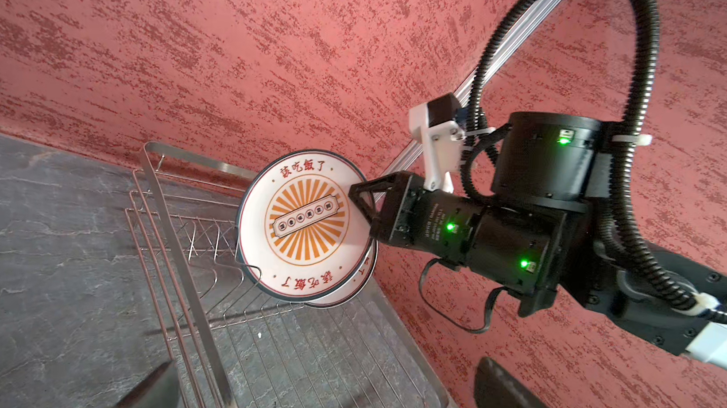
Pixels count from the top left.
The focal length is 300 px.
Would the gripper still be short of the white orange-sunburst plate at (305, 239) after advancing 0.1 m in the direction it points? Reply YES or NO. YES
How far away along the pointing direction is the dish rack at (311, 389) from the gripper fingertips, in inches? 7.8 in
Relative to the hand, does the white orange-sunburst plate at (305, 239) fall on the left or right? left
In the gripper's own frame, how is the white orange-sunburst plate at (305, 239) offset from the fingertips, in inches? left by 0.9 in / down by 4.5 in / forward by 10.0 in
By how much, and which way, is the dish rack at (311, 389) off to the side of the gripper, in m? left by 0.018 m
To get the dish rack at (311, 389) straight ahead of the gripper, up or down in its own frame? down
